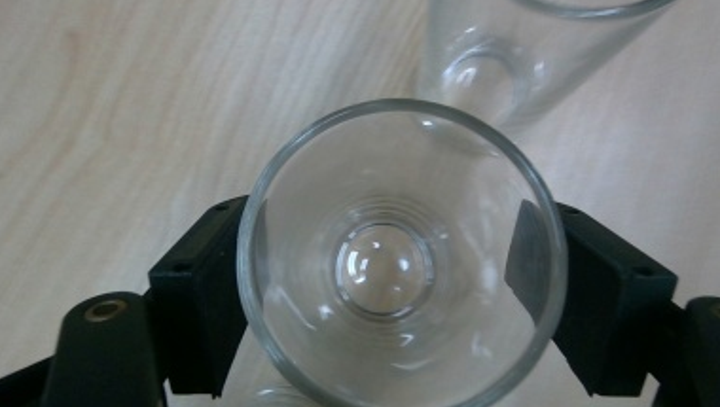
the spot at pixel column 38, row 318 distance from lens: 0.189 meters
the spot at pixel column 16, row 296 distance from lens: 0.191 meters
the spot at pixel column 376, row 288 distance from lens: 0.176 meters
